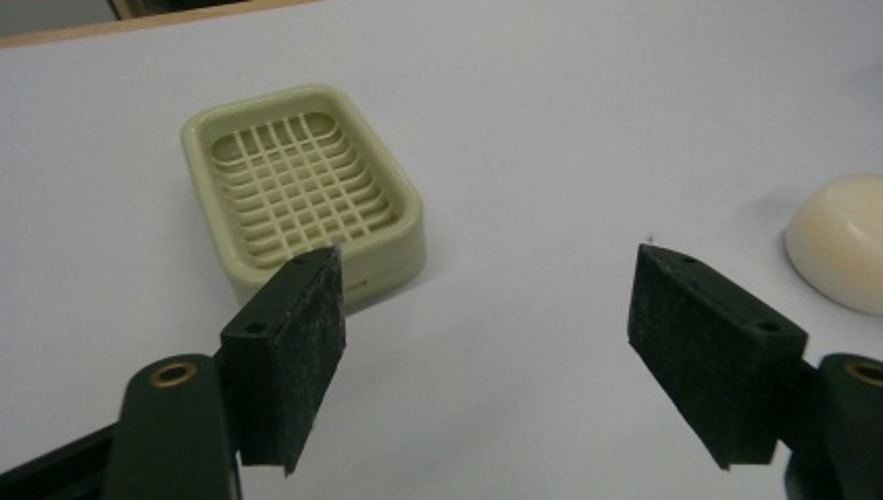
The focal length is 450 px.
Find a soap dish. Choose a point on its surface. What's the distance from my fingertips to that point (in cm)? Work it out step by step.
Where the fingertips would meet: pixel (480, 280), depth: about 11.4 cm
Soap dish: pixel (305, 188), depth: about 21.6 cm
Forward = object depth - fingertip depth = 21.6 - 11.4 = 10.2 cm
Right of the fingertips: about -7.5 cm
Down from the fingertips: about -3.7 cm
Straight-line distance = sqrt(forward^2 + right^2 + down^2) = sqrt(10.2^2 + (-7.5)^2 + (-3.7)^2) = 13.2 cm
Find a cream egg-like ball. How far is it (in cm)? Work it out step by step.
Position in the image: (836, 228)
Edge pixels: (834, 182), (834, 298)
Size in pixels = 298 - 182 = 116 px
Real size: about 5.6 cm
Distance from the camera = focal length * real size / size in pixels = 450 * 5.6 / 116 = 21.7 cm
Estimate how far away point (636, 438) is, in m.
0.17
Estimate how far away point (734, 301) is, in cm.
7.7
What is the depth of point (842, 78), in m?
0.34
